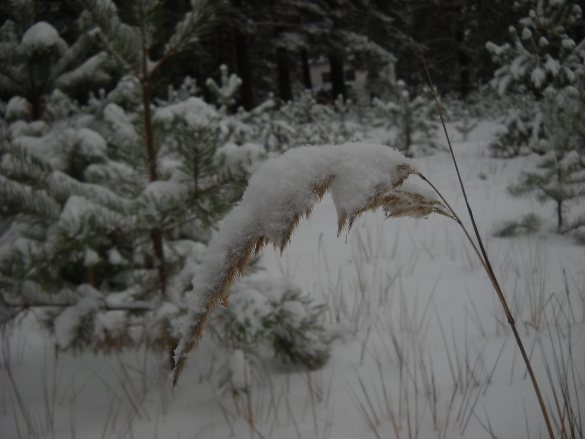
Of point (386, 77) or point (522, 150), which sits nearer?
point (522, 150)

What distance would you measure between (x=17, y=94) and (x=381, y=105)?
6154 mm

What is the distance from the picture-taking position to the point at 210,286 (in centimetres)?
49

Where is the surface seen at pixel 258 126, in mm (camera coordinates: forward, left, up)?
(7289, 691, 1881)

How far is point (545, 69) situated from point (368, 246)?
176 inches

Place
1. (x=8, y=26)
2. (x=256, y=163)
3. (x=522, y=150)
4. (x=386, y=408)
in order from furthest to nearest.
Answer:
(x=522, y=150), (x=8, y=26), (x=256, y=163), (x=386, y=408)

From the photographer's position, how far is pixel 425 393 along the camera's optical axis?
1.20m

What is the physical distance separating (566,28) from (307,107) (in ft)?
17.2

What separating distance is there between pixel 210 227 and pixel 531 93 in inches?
246

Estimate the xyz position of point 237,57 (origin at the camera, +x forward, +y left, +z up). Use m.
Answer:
(12.80, 1.95, 5.75)

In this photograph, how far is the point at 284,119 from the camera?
938cm

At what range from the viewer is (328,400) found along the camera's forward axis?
1.29 meters

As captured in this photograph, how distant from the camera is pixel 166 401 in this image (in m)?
1.35

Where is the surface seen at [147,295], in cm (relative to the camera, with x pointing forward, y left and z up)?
(158, 64, -33)

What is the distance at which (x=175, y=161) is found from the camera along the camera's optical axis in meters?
2.11

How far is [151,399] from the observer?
1378 mm

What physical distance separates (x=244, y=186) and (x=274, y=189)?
0.92 meters

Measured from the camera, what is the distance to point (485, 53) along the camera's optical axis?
14.6 m

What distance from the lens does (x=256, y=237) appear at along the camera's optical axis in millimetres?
484

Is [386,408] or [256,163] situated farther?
[256,163]

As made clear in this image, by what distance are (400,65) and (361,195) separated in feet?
75.2

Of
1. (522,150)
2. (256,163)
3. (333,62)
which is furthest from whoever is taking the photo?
(333,62)
